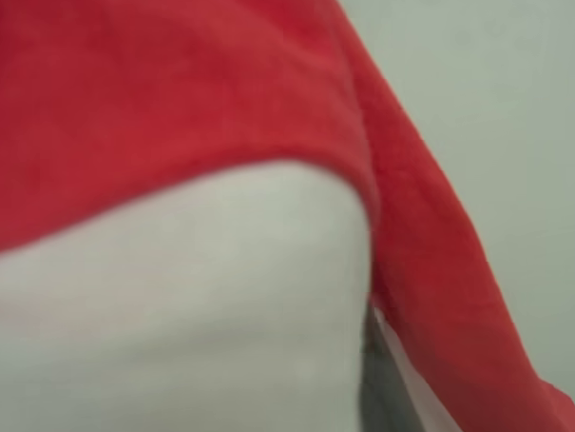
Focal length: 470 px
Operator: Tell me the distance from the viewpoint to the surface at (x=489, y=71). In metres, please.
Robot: 0.476
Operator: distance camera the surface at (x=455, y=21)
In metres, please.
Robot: 0.487
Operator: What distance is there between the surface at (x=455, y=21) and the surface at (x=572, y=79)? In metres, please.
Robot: 0.135
